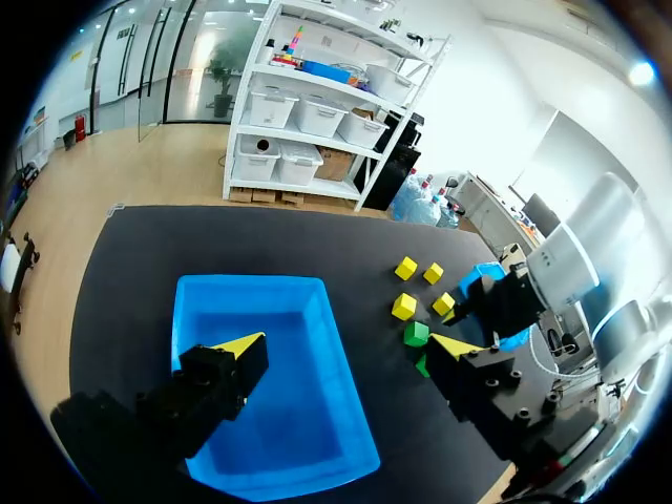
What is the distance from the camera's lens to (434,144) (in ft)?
7.103

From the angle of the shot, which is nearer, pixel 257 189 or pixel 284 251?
pixel 284 251

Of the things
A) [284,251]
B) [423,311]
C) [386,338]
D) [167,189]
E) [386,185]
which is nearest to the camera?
[386,338]

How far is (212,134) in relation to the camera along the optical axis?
1.915 metres

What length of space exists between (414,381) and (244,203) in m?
1.535

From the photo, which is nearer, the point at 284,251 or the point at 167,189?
the point at 284,251

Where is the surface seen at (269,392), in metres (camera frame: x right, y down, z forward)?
(-0.088, 0.155, 0.208)

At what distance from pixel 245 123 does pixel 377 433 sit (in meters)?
1.510

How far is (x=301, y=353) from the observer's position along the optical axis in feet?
0.841

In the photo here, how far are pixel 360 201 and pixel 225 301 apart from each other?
1714mm

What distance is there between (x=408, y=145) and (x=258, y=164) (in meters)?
1.198

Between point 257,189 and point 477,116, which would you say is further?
point 477,116

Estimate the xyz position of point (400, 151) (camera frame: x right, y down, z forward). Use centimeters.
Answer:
(44.1, -85.2, 161.7)

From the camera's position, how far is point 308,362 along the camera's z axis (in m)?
0.250

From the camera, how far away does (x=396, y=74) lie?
3.400 feet

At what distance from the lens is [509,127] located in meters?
2.063

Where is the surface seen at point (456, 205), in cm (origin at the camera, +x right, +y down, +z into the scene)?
(111.4, -52.0, 200.4)

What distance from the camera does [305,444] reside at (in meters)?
0.179

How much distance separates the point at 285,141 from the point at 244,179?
42.2 centimetres

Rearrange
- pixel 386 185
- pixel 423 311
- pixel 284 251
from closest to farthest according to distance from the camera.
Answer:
pixel 284 251, pixel 423 311, pixel 386 185

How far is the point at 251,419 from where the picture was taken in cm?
17.7

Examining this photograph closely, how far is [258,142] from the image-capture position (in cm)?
116.8

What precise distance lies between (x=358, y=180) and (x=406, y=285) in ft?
5.352
